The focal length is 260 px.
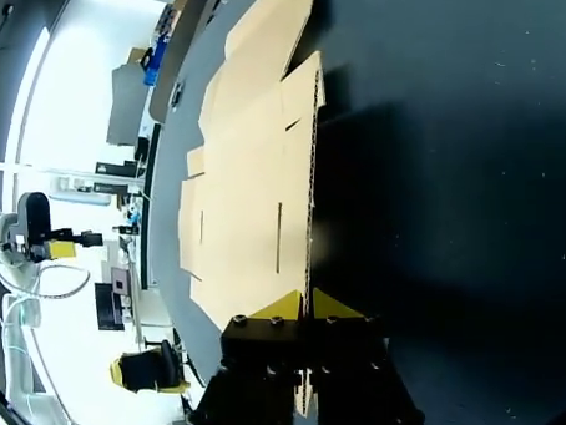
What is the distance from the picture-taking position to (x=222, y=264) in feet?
0.772

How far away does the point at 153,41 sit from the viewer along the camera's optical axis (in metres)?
2.443

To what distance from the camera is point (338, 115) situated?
0.144 meters

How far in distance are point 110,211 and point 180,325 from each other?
3037mm

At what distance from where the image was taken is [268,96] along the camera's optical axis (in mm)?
187

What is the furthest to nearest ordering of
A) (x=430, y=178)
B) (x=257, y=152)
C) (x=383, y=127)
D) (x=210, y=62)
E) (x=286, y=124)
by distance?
(x=210, y=62)
(x=257, y=152)
(x=286, y=124)
(x=383, y=127)
(x=430, y=178)

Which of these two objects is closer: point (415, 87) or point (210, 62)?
point (415, 87)

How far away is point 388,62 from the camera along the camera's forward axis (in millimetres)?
116

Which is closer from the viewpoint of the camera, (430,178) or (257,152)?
(430,178)

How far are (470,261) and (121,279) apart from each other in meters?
3.510

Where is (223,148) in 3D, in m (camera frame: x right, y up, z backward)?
(-0.059, 0.061, -0.248)

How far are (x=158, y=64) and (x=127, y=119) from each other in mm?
1109

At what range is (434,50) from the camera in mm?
93

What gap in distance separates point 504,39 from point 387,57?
0.067m

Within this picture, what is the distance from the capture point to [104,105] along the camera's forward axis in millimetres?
2512

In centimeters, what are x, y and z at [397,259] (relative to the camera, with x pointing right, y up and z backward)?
(5.1, -2.2, -10.9)

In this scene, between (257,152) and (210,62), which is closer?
(257,152)

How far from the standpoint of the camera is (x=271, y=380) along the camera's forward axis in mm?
65

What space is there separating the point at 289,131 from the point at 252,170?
50 millimetres

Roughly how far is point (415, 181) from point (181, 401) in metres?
5.379

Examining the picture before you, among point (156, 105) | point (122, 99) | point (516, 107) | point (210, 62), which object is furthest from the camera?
point (122, 99)

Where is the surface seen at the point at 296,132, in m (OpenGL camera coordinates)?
(0.007, 0.048, -0.153)

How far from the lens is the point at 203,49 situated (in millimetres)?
490
